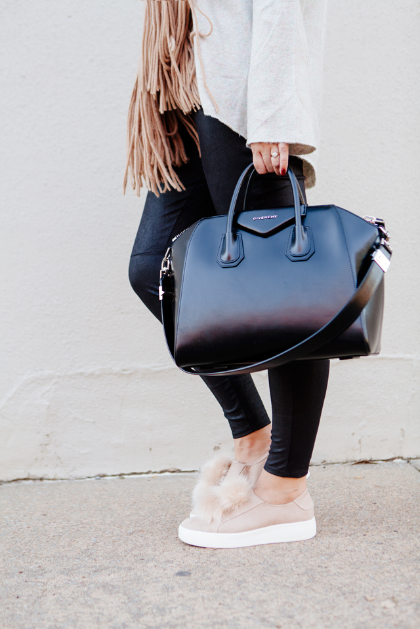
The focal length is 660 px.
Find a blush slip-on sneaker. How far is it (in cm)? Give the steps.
Position in the image: (254, 525)
Edge pixels: (179, 536), (313, 515)
Span in the image = √((313 − 179)² + (536 − 515)²) = 136 px
Actual span ≈ 26.7 cm
Distance from the camera = focal length × actual span ÷ span in the image = 660 × 26.7 ÷ 136 = 129.6 cm
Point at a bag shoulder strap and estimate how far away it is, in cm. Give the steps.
Position in the image: (308, 342)
Edge pixels: (172, 354), (378, 285)
Span in the image = √((378 − 172)² + (354 − 285)²) = 217 px
Actual span ≈ 35.3 cm
Distance from the camera = focal length × actual span ÷ span in the image = 660 × 35.3 ÷ 217 = 107.4 cm
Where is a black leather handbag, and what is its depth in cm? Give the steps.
Position in the image: (273, 286)
Edge pixels: (163, 310), (388, 263)
Span in the image = √((388 − 163)² + (310 − 263)²) = 230 px
Actual span ≈ 38.7 cm
Distance from the camera = focal length × actual span ÷ span in the image = 660 × 38.7 ÷ 230 = 111.1 cm
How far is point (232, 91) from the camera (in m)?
1.199
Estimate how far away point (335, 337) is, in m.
1.060
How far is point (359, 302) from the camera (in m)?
1.052
